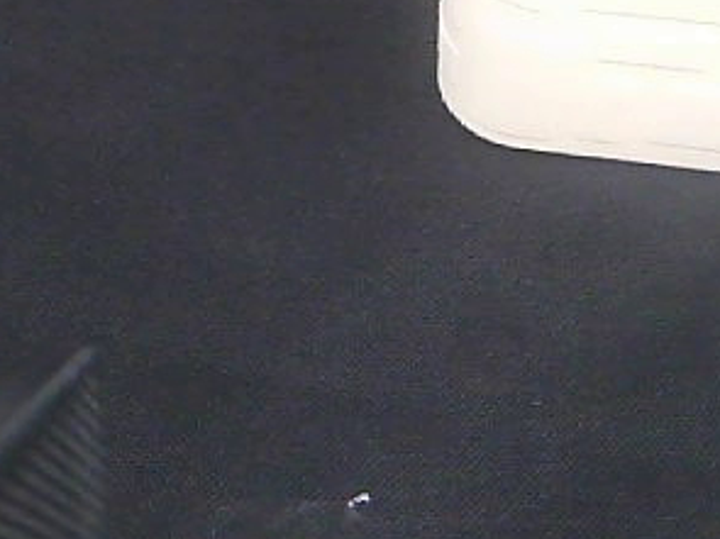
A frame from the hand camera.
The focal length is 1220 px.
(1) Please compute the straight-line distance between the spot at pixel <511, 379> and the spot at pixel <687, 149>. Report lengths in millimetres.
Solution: Just about 112 mm.
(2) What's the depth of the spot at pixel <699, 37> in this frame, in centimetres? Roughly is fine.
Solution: 39 cm from the camera.
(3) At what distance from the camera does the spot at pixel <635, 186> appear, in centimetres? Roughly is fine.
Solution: The camera is 45 cm from the spot at pixel <635, 186>.
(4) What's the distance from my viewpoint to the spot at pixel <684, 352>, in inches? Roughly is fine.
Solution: Somewhere near 16 in.
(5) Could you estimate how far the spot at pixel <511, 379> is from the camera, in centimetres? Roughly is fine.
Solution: Roughly 40 cm.
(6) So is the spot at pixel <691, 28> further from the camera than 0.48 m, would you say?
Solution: No.
